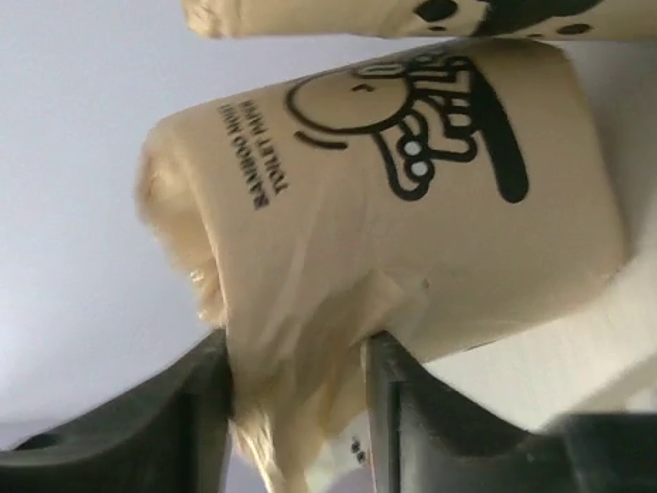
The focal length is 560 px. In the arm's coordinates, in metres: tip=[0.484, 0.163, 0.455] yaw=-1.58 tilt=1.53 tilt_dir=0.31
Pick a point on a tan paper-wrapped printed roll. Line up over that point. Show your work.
Tan paper-wrapped printed roll: pixel (420, 194)
Spot straight below the gripper: (629, 347)
Error right in the image ≈ 0.038 m, after correcting for the viewing angle (in raw pixels, the point is left of the landing spot)
Error up in the image ≈ 0.024 m
Image right, in the arm's axes = (cos(yaw), sin(yaw)) = (cos(-1.58), sin(-1.58)) = (-0.009, -1.000)
Image up, in the arm's axes = (-sin(yaw), cos(yaw)) = (1.000, -0.009)
Move = error right · image right + error up · image up = 0.038 · (-0.009, -1.000) + 0.024 · (1.000, -0.009) = (0.024, -0.038) m
New position = tip + move = (0.484, 0.163) + (0.024, -0.038) = (0.508, 0.125) m
Length of the move = √(0.024² + (-0.038)²) = 0.045 m
Lined up before the move (within 0.02 m)? 0.045 ≥ 0.02, so no
